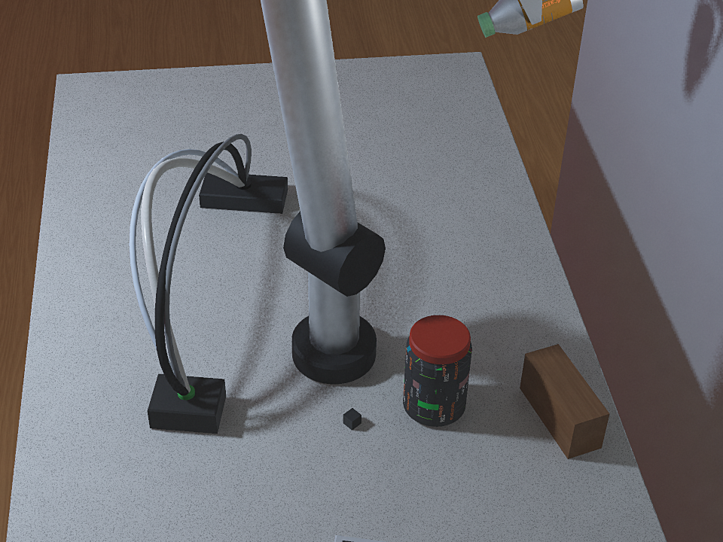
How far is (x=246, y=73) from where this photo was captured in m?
2.114

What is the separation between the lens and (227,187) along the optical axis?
71.87 inches

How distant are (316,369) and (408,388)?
5.14 inches

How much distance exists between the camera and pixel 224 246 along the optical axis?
1.767 metres

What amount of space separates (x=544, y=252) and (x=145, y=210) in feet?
1.994

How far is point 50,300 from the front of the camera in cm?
167.5

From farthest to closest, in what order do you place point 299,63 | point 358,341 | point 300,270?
1. point 300,270
2. point 358,341
3. point 299,63

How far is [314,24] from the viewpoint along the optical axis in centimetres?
119.4

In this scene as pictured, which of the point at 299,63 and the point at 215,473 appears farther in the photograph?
the point at 215,473

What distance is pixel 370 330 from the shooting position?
1.593m

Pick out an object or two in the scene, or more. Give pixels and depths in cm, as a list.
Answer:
- cube (352, 418): 150.2 cm
- block (564, 401): 146.5 cm

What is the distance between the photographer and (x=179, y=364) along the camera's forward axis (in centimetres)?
148.0

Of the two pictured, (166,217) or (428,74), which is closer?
(166,217)

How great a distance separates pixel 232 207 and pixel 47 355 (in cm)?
38.0

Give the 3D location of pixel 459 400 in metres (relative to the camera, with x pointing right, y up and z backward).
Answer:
(0.122, -0.160, -1.492)

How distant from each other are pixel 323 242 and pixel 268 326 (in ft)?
0.850

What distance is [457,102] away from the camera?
2.058 metres

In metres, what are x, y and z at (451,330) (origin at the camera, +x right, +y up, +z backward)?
(0.109, -0.072, -1.463)
